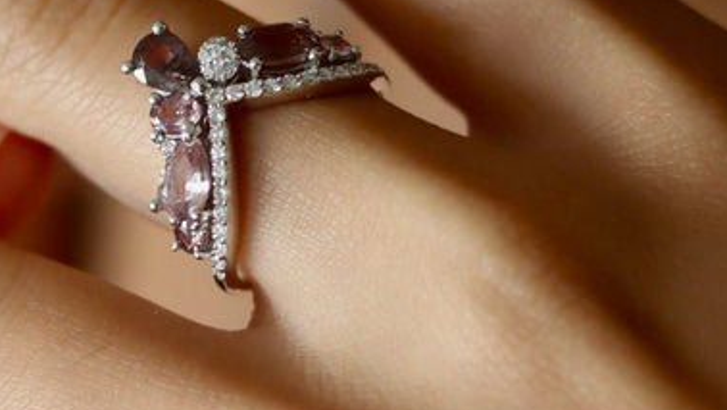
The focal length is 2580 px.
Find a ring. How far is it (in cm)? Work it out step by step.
Location: (206, 116)
Opposite edges: (166, 212), (302, 18)
Apparent size = sqrt((302 - 166)^2 + (212 - 18)^2) = 237 px
Real size: about 1.9 cm
Depth = focal length * real size / apparent size = 2580 * 1.9 / 237 = 20.7 cm
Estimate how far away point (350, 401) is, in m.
0.20
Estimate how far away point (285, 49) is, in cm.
20.8
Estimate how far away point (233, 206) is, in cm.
20.5
